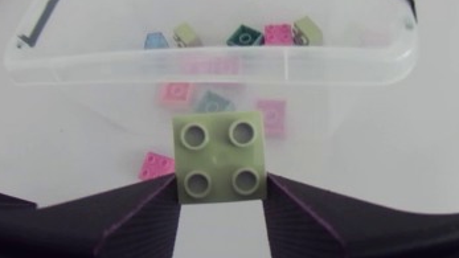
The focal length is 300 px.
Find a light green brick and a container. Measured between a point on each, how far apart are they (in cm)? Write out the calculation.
Light green brick: pixel (221, 159), depth ≈ 9.9 cm
Container: pixel (210, 64), depth ≈ 14.6 cm
Difference across the image ≈ 3.8 cm
Depth difference = 14.6 - 9.9 = 4.7 cm
Total distance = sqrt(difference across the image^2 + depth difference^2) = sqrt(3.8^2 + 4.7^2) = 6.0 cm
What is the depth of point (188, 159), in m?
0.100
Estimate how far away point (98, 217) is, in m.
0.052
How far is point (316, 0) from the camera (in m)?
0.307
